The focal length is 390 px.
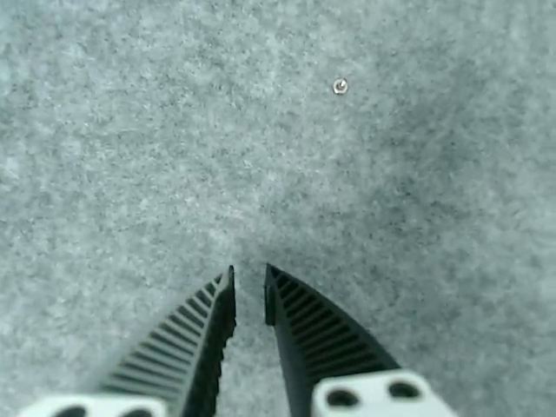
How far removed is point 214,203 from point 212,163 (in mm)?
15

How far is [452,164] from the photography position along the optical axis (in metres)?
0.152

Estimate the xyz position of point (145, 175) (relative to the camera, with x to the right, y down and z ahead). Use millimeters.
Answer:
(-48, -12, 143)

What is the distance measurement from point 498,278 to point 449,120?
0.064 metres

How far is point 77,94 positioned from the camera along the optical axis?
140 millimetres

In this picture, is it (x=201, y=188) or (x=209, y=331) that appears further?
(x=201, y=188)

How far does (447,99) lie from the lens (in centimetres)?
15.2

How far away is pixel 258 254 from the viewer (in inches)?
5.73

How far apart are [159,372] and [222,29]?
0.391ft

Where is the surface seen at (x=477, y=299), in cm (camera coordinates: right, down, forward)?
(7.8, 3.5, 15.3)

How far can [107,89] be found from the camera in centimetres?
14.1

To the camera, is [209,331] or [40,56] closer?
[209,331]

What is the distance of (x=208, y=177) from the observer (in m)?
0.144

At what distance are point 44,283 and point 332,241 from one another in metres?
0.105

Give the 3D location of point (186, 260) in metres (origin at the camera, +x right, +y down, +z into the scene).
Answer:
(-0.033, 0.019, 0.144)

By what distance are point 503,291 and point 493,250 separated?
0.017 meters

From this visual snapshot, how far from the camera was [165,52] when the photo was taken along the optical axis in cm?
14.4

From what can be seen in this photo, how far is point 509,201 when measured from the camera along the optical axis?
15.4cm

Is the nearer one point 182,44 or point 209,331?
point 209,331

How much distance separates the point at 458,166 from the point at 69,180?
5.69 inches

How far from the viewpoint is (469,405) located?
15.2 cm
